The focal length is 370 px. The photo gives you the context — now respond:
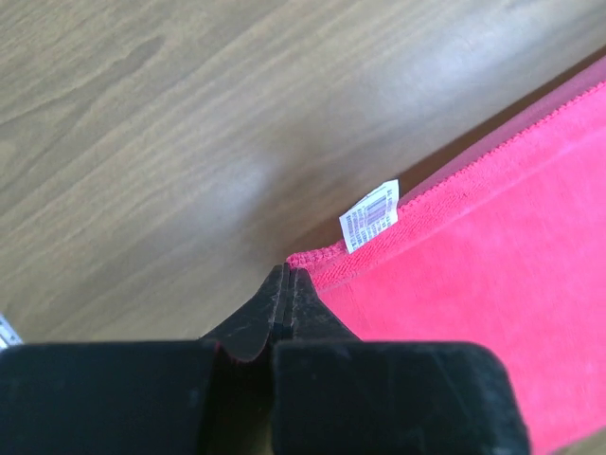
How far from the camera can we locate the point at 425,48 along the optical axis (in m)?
0.216

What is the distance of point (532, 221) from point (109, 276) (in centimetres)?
26.8

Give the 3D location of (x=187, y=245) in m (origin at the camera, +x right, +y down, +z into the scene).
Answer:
(-0.073, 0.008, 0.229)

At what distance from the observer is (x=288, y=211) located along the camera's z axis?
0.749ft

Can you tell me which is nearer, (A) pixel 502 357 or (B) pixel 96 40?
(B) pixel 96 40

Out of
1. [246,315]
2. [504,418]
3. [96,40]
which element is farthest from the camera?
[96,40]

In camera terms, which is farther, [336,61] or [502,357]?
[502,357]

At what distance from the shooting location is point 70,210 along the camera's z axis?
22.2 cm

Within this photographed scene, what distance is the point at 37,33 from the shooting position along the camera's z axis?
205 mm

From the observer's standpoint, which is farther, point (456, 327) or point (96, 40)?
point (456, 327)

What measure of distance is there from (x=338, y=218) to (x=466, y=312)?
0.345 ft

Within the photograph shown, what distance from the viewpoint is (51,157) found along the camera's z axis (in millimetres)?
216

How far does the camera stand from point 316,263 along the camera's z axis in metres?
0.220

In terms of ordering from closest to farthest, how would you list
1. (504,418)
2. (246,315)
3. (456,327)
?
(504,418) < (246,315) < (456,327)

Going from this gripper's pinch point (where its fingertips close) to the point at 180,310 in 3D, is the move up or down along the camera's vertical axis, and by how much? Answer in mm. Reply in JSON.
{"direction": "down", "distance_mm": 33}

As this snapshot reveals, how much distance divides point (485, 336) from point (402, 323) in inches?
2.29

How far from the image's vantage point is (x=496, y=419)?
0.098 feet

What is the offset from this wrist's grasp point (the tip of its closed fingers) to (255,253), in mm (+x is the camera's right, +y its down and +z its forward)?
(-26, -3, 82)

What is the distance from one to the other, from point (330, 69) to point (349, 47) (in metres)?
0.016

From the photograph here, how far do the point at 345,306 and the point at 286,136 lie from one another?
0.111 m

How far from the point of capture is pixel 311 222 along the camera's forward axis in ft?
0.754

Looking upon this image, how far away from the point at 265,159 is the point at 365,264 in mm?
89

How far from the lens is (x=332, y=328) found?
0.085 meters

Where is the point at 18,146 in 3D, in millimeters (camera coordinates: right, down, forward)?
(-168, -50, 214)

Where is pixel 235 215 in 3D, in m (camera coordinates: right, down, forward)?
(-0.043, -0.011, 0.227)

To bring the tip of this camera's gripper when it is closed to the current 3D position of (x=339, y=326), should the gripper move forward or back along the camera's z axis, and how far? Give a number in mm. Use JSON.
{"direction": "back", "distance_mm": 62}

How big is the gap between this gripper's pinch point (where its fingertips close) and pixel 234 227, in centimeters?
9.0
